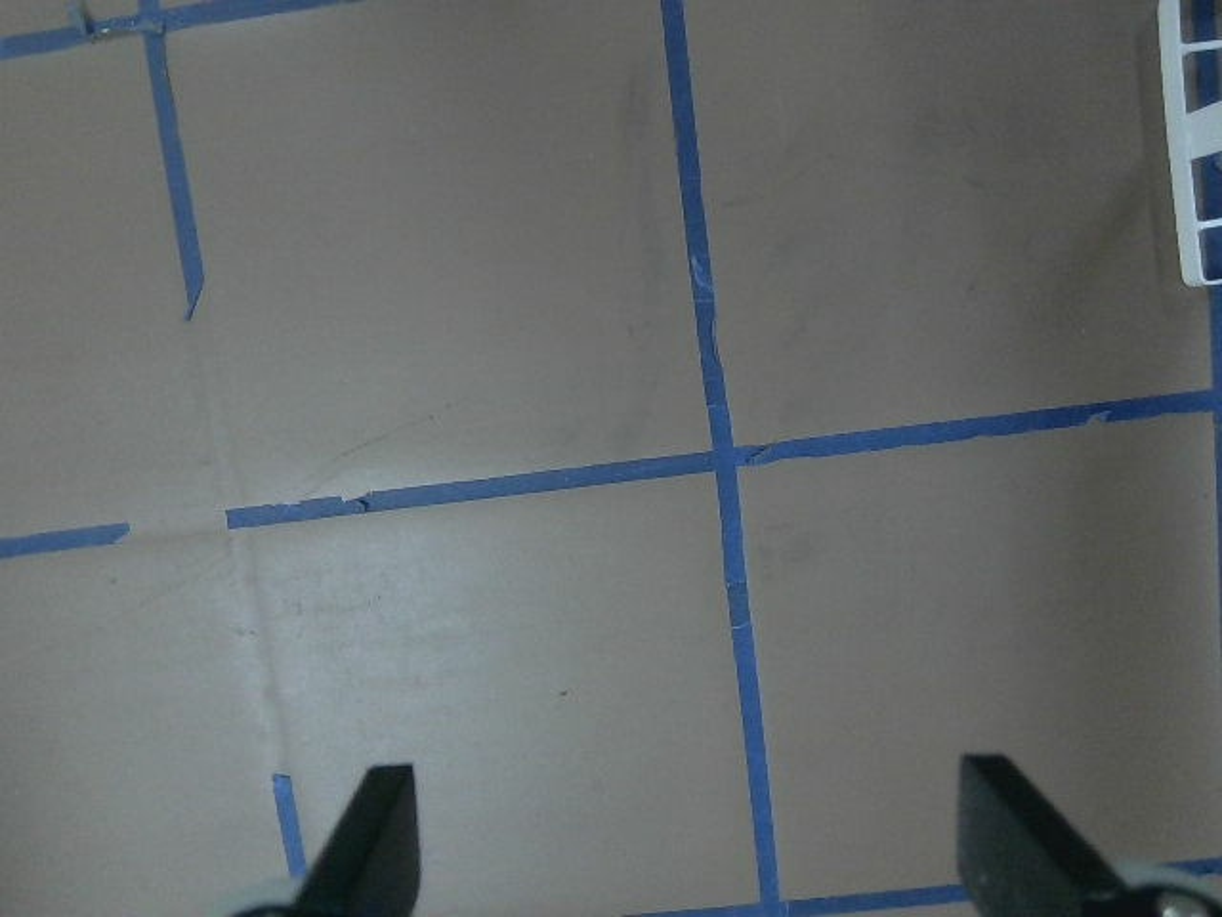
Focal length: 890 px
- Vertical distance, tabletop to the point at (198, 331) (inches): 0.0
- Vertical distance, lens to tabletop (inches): 16.9
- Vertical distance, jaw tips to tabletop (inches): 11.0
